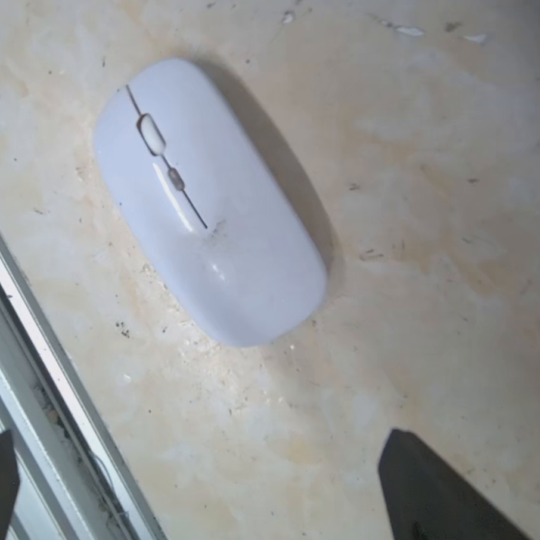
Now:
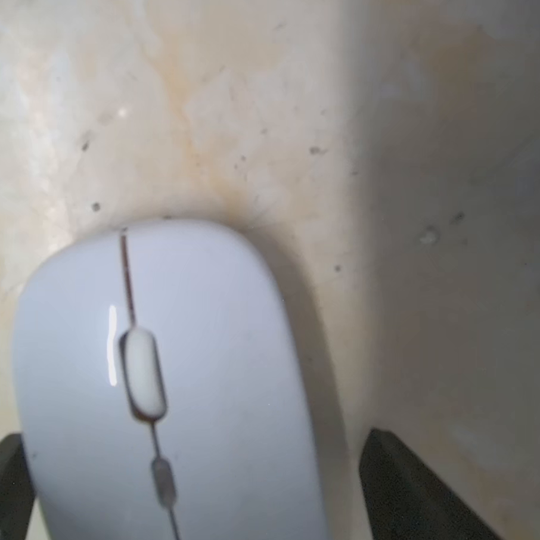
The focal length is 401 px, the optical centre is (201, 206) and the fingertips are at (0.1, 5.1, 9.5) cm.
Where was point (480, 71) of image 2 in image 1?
out of view
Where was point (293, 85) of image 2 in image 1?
out of view
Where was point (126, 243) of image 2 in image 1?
[132, 92]
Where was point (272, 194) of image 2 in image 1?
[198, 39]
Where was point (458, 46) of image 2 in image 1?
out of view
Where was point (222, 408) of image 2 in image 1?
[194, 135]
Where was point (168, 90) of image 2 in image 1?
[130, 15]
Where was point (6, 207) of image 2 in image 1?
[79, 113]
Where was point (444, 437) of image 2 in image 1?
[355, 130]
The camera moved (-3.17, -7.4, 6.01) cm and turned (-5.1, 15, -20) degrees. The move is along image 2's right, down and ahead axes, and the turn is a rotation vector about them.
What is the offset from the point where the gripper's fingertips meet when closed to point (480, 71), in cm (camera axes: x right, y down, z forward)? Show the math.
Same point in image 1: out of view, so can't triangulate
Estimated depth ≈ 7.8 cm
Right of the camera = (x - centre x) * depth / focal length = (480 - 201) * 7.8 / 401 = 5.4 cm
Down from the camera = (y - centre y) * depth / focal length = (71 - 206) * 7.8 / 401 = -2.6 cm
Offset = (right, down, depth) - fingertips = (5.4, -2.6, 7.8) - (0.1, 5.1, 9.5) = (5.3, -7.7, -1.7) cm
Between the fingers? no
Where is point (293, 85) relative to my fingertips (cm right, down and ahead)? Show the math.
Same point in image 1: out of view, so can't triangulate
Estimated depth ≈ 8.1 cm
Right of the camera = (x - centre x) * depth / focal length = (293 - 201) * 8.1 / 401 = 1.9 cm
Down from the camera = (y - centre y) * depth / focal length = (85 - 206) * 8.1 / 401 = -2.4 cm
Offset = (right, down, depth) - fingertips = (1.9, -2.4, 8.1) - (0.1, 5.1, 9.5) = (1.8, -7.5, -1.4) cm
Between the fingers? no
